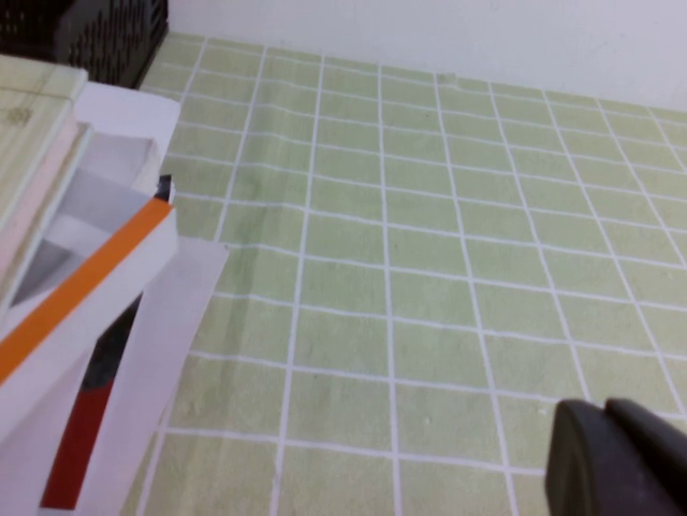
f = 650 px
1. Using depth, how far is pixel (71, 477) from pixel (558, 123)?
44.2 cm
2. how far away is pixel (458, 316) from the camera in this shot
34.5 cm
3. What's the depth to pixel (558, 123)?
52.3 cm
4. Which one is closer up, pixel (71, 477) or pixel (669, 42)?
Pixel (71, 477)
